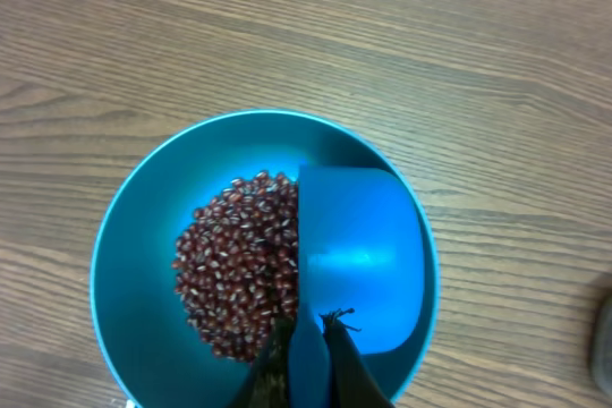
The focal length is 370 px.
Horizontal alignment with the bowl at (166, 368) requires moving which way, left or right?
left
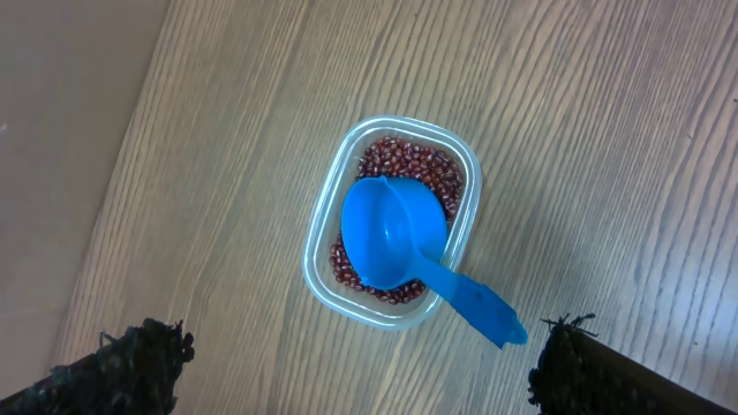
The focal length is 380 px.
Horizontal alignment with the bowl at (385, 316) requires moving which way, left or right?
right
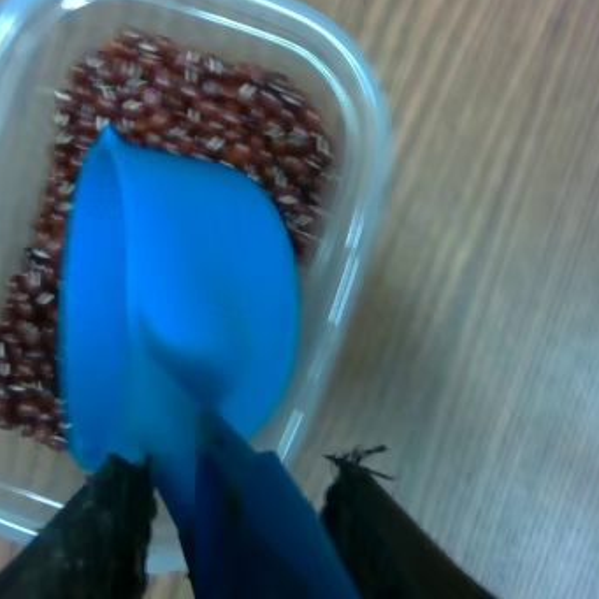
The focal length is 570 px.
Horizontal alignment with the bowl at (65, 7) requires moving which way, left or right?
left
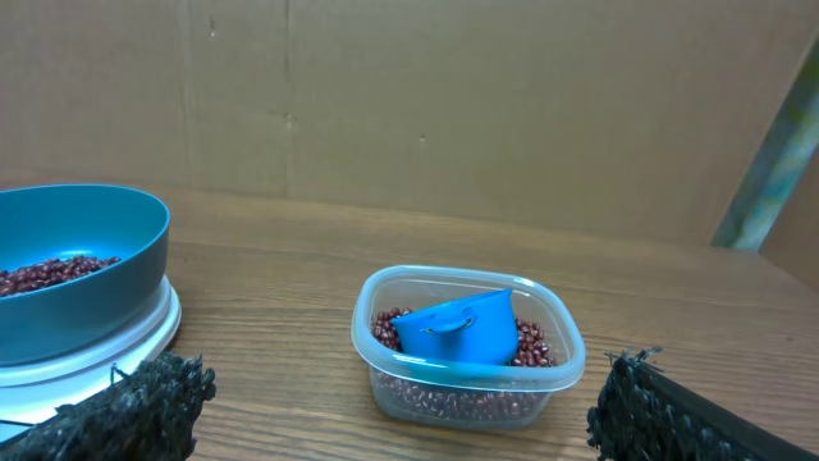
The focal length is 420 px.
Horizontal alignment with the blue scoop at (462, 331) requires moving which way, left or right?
right
